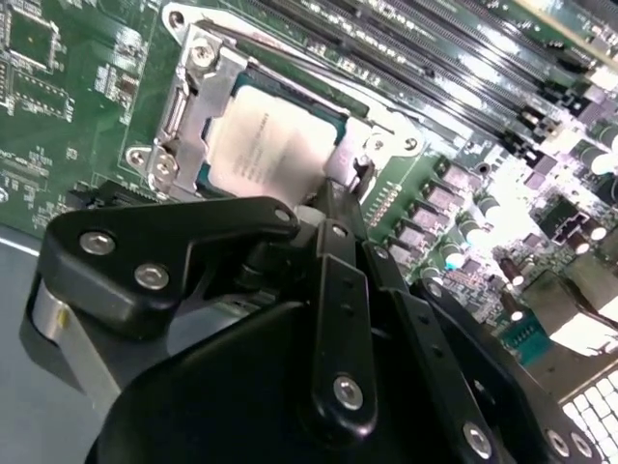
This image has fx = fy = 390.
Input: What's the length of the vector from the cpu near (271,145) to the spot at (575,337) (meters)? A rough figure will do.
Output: approx. 0.15 meters
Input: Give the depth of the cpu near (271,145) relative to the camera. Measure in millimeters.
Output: approx. 143 millimeters
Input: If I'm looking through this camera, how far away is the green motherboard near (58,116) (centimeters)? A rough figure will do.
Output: approx. 15 centimeters
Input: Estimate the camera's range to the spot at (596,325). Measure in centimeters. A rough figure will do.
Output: approx. 15 centimeters
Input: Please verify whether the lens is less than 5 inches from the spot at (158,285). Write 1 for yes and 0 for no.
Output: 1
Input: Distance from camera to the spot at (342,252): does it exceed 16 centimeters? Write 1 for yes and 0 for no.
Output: 0
